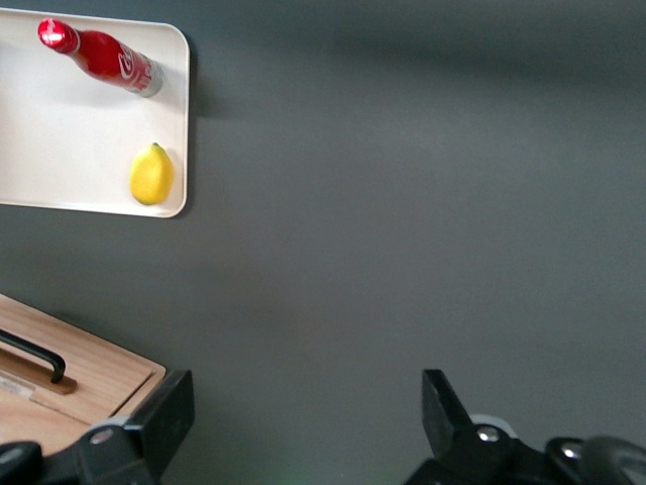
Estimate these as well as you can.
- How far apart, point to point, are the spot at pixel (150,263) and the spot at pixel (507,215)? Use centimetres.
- About 54.9 centimetres.
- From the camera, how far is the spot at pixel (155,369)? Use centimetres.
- About 60.8 centimetres.
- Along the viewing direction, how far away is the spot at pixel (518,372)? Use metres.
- About 0.632 metres.
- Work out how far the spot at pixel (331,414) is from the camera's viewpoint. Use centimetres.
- About 64.1 centimetres.
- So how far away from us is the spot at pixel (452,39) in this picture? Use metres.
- About 0.547 metres.
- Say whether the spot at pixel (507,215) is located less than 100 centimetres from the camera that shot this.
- Yes.
